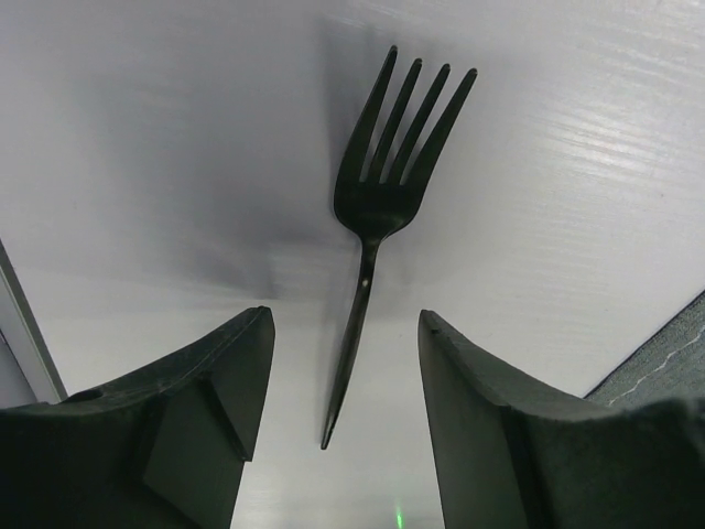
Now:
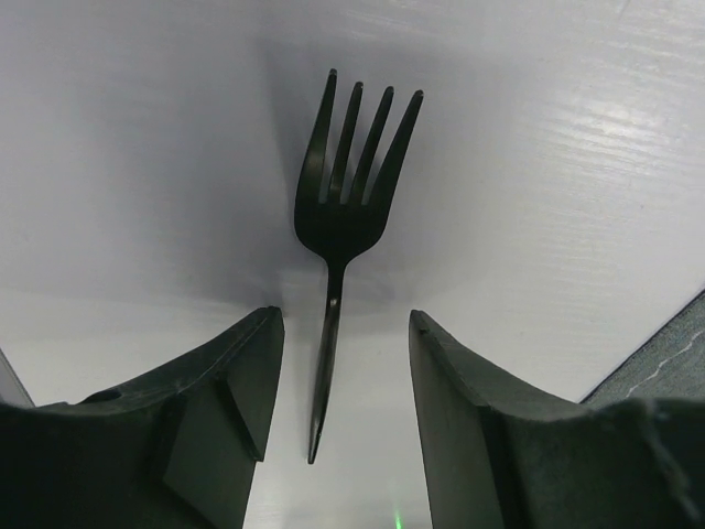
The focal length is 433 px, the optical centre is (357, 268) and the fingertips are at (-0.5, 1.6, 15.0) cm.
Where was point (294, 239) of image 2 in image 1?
[332, 217]
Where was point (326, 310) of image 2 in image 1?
[356, 291]
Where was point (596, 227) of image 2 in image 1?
[602, 223]
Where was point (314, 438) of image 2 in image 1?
[329, 425]
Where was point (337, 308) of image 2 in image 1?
[368, 288]
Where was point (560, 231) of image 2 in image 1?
[567, 225]
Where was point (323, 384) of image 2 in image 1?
[344, 370]
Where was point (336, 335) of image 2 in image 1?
[363, 317]
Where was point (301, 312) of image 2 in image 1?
[329, 293]
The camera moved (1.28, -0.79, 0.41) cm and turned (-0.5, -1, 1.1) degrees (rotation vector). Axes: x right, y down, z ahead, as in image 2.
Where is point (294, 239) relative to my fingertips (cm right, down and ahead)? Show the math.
In image 1: (332, 217)
Lens distortion: small
Corrected for the turn = (332, 217) rotated by (0.5, 1, -1.1) degrees = (339, 214)
Disparity in x = 339 − 294 = 45 px
Pixels from centre = 339 − 357 = -18 px
Depth = (focal length × move right − pixels from centre × move ahead) / disparity = (433 × 1.28 − (-18) × 0.41) / 45 = (554.24 − (-7.38)) / 45 = 561.62 / 45 = 12.5 cm
Right of the camera = (x − centre x) × depth / focal length = (294 − 357) × 12.5 / 433 = -1.8 cm
Down from the camera = (y − centre y) × depth / focal length = (239 − 268) × 12.5 / 433 = -0.8 cm
From the fingertips = (right, down, depth) − fingertips = (-1.8, -0.8, 12.5) − (-0.5, 1.6, 15.0) = (-1.3, -2.4, -2.5) cm
If I closed now, would that point be between the fingertips? no
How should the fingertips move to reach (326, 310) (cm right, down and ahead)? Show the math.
In image 1: (356, 291)
Lens distortion: small
Corrected for the turn = (356, 291) rotated by (0.5, 1, -1.1) degrees = (364, 287)
Disparity in x = 364 − 326 = 38 px
Pixels from centre = 364 − 357 = 7 px
Depth = (focal length × move right − pixels from centre × move ahead) / disparity = (433 × 1.28 − 7 × 0.41) / 38 = (554.24 − 2.87) / 38 = 551.37 / 38 = 14.5 cm
Right of the camera = (x − centre x) × depth / focal length = (326 − 357) × 14.5 / 433 = -1.0 cm
Down from the camera = (y − centre y) × depth / focal length = (310 − 268) × 14.5 / 433 = 1.4 cm
From the fingertips = (right, down, depth) − fingertips = (-1.0, 1.4, 14.5) − (-0.5, 1.6, 15.0) = (-0.5, -0.2, -0.5) cm
If I closed now, would that point be between the fingertips? yes
